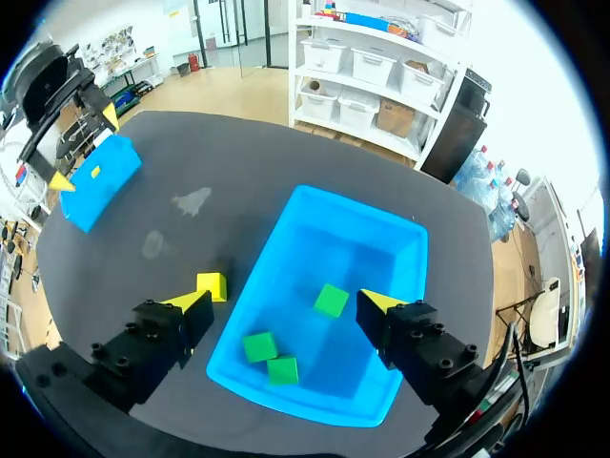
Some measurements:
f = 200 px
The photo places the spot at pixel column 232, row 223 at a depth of 29.1 centimeters.
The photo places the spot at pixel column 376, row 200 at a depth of 31.4 centimeters.
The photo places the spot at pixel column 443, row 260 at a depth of 25.6 centimeters.
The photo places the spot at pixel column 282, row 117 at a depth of 171.8 centimeters.
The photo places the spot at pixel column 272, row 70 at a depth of 254.7 centimeters.
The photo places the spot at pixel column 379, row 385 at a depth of 13.3 centimeters.
